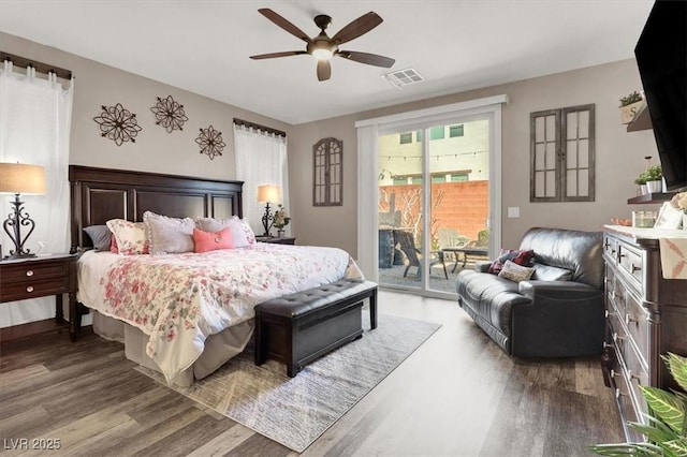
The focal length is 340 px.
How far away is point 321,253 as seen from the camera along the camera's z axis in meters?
3.34

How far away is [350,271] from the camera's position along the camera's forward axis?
3.67m

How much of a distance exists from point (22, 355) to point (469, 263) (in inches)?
187

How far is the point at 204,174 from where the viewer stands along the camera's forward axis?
15.2 ft

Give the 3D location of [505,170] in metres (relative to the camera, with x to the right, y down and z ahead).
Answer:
(2.01, -0.73, 4.19)

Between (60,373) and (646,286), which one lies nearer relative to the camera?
(646,286)

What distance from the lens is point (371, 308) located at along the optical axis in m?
3.29

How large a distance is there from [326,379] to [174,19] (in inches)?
124

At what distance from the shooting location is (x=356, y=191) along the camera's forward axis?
5.41 m

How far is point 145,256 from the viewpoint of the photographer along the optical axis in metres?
3.00

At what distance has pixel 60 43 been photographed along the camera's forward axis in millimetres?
3203

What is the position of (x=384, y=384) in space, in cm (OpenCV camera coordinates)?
(28, 107, 229)

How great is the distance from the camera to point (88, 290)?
3035 mm

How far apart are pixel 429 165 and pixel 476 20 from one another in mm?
2161

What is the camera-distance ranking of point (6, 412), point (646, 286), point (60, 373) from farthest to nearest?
point (60, 373) → point (6, 412) → point (646, 286)

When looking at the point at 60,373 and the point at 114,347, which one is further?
the point at 114,347

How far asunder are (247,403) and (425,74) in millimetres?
3754

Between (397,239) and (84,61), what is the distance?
4.36 metres

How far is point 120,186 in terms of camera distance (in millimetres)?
3723

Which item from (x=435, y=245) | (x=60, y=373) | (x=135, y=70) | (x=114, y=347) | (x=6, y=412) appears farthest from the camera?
(x=435, y=245)

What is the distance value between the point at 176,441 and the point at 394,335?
6.54ft

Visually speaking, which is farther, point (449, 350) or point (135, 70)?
point (135, 70)

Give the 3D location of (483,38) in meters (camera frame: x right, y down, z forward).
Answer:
(1.29, -1.76, 3.10)
